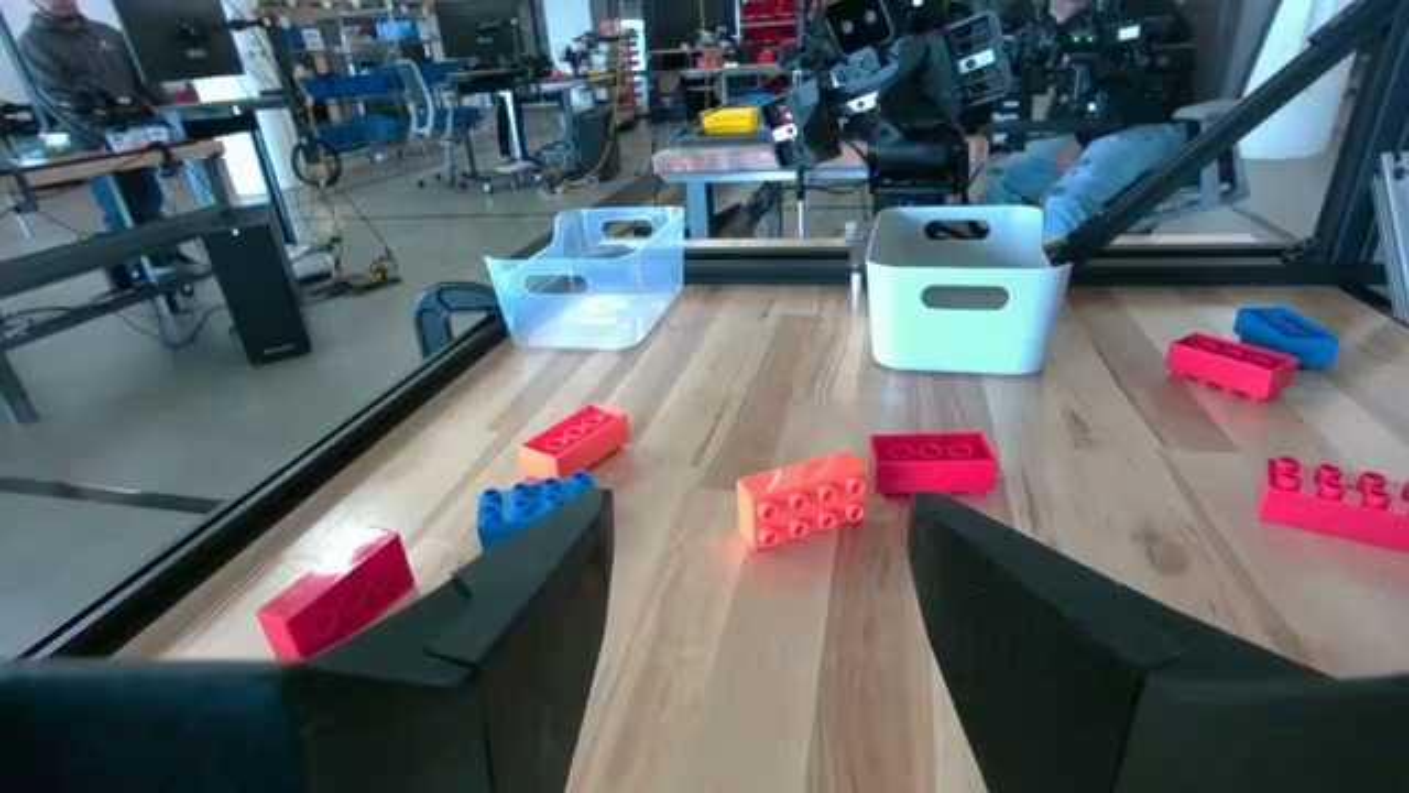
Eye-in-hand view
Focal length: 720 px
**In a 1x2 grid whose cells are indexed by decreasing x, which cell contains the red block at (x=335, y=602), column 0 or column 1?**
column 1

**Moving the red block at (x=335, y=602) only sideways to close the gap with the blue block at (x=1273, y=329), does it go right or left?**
right

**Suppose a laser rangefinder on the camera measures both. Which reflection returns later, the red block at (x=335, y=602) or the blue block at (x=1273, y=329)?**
the blue block

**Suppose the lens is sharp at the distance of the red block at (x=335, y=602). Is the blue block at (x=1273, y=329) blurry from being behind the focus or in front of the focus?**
behind the focus

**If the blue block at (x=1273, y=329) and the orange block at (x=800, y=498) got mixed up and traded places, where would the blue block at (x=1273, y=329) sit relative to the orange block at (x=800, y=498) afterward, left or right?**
left

